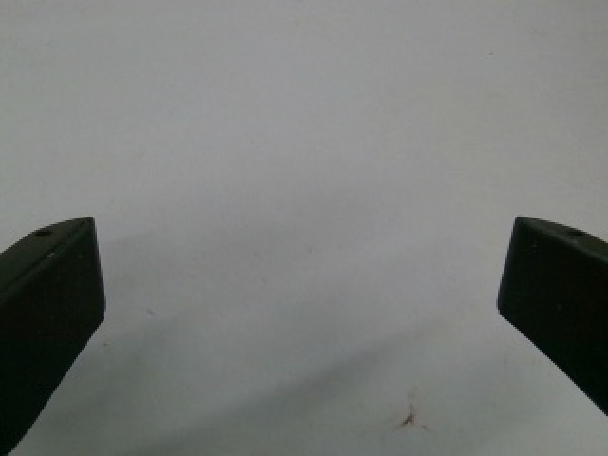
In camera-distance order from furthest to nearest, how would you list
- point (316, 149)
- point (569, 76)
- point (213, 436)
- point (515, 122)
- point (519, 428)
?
point (569, 76), point (515, 122), point (316, 149), point (519, 428), point (213, 436)

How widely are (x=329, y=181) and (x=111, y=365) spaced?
0.310 ft

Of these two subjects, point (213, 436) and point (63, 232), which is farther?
point (213, 436)

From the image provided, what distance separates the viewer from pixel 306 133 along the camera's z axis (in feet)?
0.535

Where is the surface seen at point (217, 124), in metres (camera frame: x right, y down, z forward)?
(-0.033, -0.039, 0.154)

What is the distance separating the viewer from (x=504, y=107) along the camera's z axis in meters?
0.204

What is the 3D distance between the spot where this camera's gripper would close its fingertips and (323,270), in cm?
2.6

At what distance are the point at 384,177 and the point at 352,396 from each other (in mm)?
82

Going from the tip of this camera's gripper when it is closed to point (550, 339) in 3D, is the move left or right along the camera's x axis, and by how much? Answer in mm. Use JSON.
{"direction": "right", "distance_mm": 47}

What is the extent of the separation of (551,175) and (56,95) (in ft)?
0.669

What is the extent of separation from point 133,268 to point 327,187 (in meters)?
0.073

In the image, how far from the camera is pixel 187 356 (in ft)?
0.365

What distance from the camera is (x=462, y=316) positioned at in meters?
0.140

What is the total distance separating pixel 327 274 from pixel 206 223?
0.043 meters

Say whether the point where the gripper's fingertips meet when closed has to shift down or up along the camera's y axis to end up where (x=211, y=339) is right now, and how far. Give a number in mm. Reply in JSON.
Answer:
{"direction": "down", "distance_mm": 30}

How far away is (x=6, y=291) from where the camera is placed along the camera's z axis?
0.195ft

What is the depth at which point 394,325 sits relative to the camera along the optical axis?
5.20 inches

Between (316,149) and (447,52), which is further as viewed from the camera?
(447,52)

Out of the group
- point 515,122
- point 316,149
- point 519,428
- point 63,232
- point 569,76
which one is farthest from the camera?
point 569,76

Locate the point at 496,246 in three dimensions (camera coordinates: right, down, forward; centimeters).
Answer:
(7.2, 0.7, 15.9)

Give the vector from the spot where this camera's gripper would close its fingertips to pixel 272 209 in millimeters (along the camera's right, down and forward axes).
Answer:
(-13, -8, 30)

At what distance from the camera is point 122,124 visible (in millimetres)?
143

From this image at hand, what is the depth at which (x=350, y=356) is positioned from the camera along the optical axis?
12.4 centimetres

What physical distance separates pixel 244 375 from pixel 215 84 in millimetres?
113

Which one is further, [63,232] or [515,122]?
[515,122]

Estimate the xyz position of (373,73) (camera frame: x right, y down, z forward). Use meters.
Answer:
(0.031, -0.071, 0.192)

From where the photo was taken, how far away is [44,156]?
0.129 m
